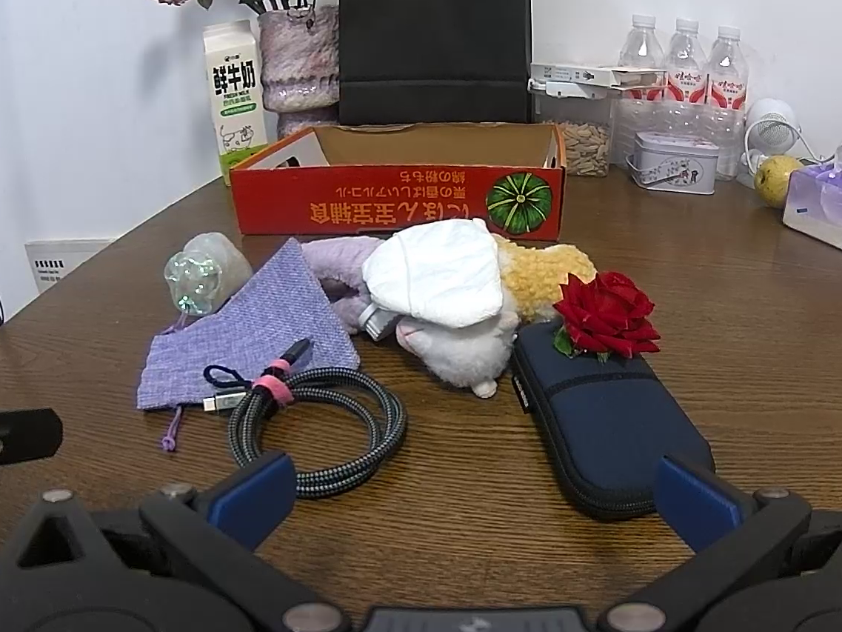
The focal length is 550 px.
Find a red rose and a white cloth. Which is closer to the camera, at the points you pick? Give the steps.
Red rose: at (605, 316), depth ≈ 27.3 cm
White cloth: at (436, 272), depth ≈ 30.3 cm
Compare the depths: 27.3 < 30.3
Answer: red rose
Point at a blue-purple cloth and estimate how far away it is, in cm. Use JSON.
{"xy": [280, 309], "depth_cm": 33.7}
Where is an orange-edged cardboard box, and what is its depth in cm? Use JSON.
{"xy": [325, 178], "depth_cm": 48.3}
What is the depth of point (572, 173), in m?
0.693
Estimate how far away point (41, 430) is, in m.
0.150
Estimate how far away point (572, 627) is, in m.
0.054
